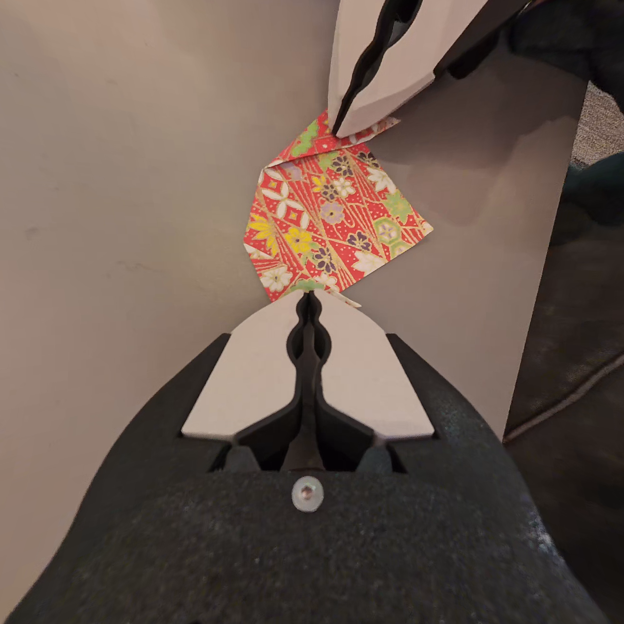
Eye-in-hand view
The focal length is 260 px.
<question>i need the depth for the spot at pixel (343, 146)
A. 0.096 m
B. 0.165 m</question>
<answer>B.</answer>
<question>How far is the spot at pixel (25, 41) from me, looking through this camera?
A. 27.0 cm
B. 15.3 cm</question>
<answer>B.</answer>
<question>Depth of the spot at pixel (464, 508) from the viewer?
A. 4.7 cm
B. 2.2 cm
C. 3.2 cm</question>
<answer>A.</answer>
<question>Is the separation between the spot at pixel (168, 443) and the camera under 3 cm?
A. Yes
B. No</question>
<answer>B.</answer>
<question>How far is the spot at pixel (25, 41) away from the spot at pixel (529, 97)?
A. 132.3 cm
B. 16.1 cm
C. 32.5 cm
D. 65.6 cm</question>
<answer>C.</answer>
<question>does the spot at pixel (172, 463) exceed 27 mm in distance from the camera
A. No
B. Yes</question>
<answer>B.</answer>
